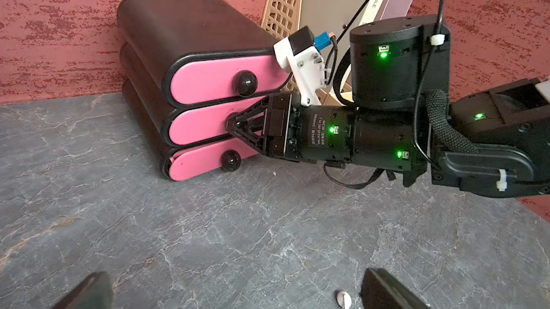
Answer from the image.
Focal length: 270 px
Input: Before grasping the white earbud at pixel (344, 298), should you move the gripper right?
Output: Yes.
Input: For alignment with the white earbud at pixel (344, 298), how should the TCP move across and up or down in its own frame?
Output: 12.3 centimeters to the right, then 20.7 centimeters down.
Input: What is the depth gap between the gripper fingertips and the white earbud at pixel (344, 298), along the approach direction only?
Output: Roughly 12.8 centimeters.
